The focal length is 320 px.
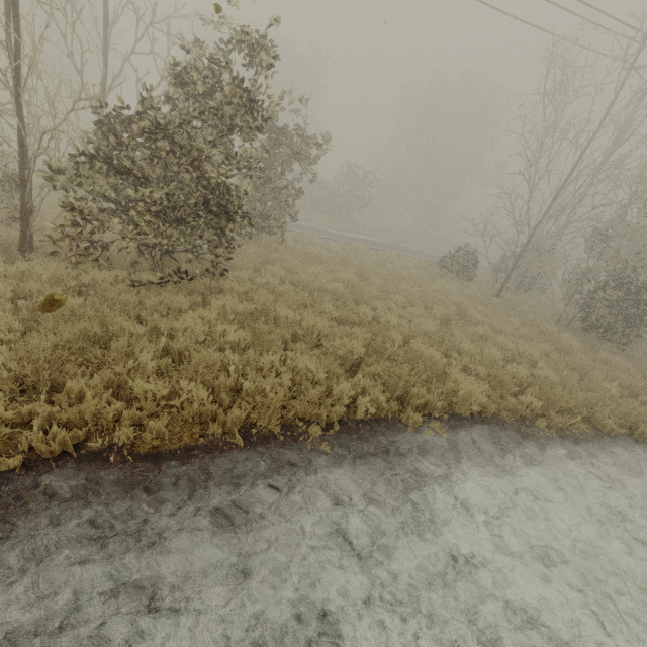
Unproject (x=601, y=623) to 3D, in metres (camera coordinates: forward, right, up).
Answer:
(3.61, 3.10, -3.35)

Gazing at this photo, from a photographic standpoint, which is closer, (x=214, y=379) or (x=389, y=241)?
(x=214, y=379)

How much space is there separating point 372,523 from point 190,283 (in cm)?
623

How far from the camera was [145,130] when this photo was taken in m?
5.68

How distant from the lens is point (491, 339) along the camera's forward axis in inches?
374

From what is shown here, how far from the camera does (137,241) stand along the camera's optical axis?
6160 mm

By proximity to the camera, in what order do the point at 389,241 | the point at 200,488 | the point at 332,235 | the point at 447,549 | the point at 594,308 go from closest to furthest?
the point at 200,488, the point at 447,549, the point at 594,308, the point at 332,235, the point at 389,241

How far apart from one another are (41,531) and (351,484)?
319 centimetres

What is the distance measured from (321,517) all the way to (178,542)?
152 cm

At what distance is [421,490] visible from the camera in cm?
446

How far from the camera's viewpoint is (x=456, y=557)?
3.79 metres

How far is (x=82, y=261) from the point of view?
7.28m

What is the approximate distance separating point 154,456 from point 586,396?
8189 millimetres

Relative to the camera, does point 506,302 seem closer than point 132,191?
No

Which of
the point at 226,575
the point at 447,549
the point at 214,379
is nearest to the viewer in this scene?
the point at 226,575

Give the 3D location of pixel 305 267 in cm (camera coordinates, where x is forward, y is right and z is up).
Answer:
(1176, -64, 204)

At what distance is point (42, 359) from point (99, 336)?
3.60ft

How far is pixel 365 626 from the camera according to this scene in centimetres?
298

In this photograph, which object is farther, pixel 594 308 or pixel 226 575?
pixel 594 308

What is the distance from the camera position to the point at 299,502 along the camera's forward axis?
150 inches

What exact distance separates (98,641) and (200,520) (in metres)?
1.06

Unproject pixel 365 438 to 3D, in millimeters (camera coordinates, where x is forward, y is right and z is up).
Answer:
(5000, 648, -1773)

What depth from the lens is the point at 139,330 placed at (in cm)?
517
